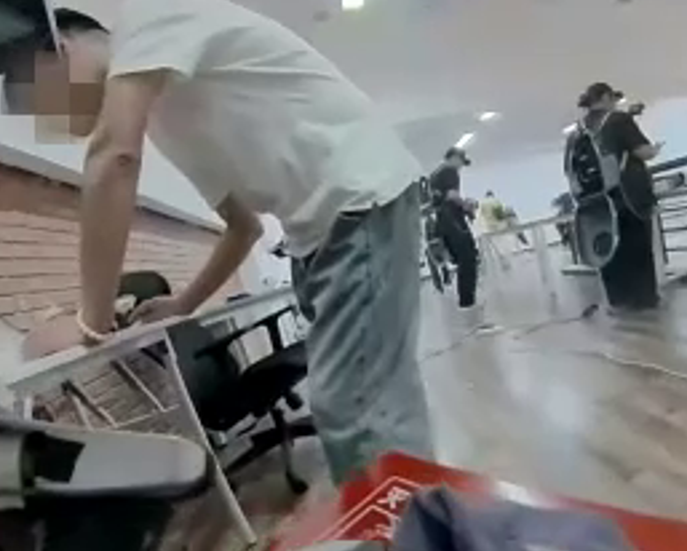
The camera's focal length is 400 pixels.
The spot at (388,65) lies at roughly 396 centimetres from the camera.
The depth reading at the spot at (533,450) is 116 centimetres.
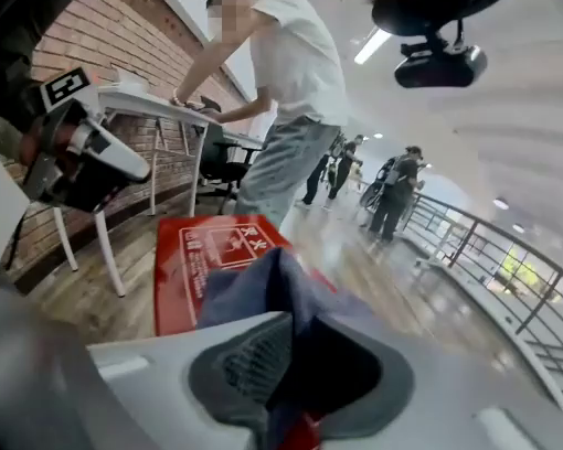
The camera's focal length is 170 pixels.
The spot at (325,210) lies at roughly 293 centimetres from the camera.
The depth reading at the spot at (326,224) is 221 centimetres.
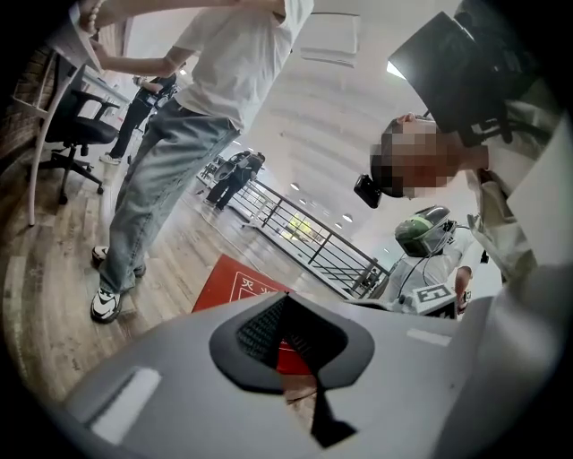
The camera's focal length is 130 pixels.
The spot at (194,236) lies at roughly 119 centimetres from the camera.
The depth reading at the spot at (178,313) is 49 centimetres.
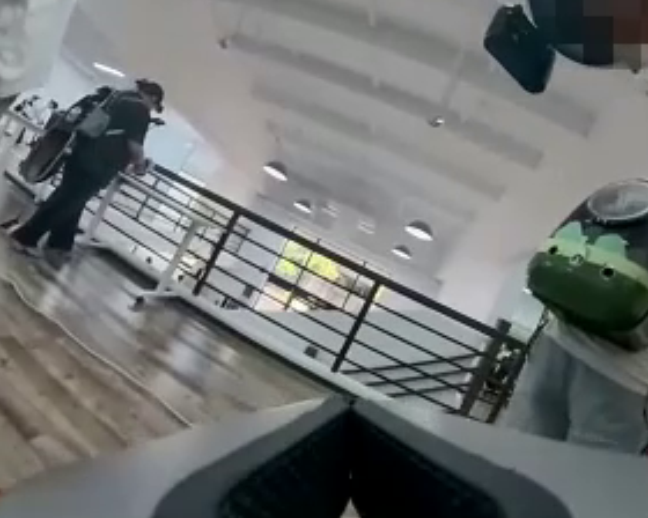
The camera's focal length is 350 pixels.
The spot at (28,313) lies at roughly 138 centimetres from the camera.
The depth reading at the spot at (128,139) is 213 centimetres.
